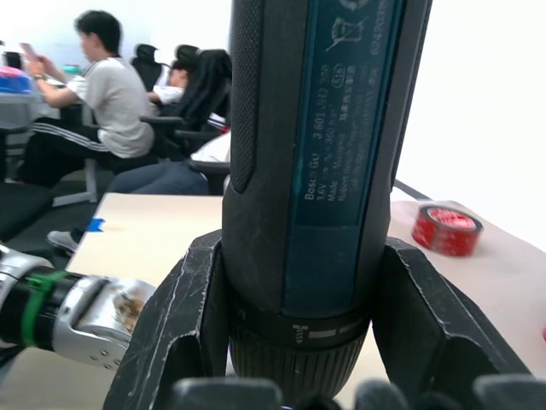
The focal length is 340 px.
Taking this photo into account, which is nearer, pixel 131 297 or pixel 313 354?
pixel 313 354

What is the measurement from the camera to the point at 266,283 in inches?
2.64

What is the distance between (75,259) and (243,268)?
1.399 ft

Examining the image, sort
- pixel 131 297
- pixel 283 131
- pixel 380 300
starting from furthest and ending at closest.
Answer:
pixel 131 297 → pixel 380 300 → pixel 283 131

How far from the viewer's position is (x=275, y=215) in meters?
0.062

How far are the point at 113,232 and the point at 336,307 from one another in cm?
48.3

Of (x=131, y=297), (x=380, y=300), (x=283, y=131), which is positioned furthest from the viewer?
(x=131, y=297)

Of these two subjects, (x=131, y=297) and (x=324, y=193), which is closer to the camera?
(x=324, y=193)

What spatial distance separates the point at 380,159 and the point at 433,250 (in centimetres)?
55.8

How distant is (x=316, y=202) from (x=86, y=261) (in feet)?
1.429

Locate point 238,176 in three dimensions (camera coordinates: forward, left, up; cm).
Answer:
(6.3, 0.7, 0.5)

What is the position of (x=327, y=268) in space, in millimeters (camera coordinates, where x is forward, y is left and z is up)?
(65, -10, -13)

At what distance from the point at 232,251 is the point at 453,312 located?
0.139ft

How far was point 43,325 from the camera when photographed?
22.0cm

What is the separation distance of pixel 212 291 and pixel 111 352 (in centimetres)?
19.5

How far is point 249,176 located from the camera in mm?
62

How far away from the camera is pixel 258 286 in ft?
0.224

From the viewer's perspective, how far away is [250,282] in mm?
69

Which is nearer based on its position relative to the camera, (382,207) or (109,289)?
(382,207)

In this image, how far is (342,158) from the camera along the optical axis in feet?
0.193

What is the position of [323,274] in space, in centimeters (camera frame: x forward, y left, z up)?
(6.6, -1.0, -1.4)

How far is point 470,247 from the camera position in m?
0.549

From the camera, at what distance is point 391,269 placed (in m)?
0.074
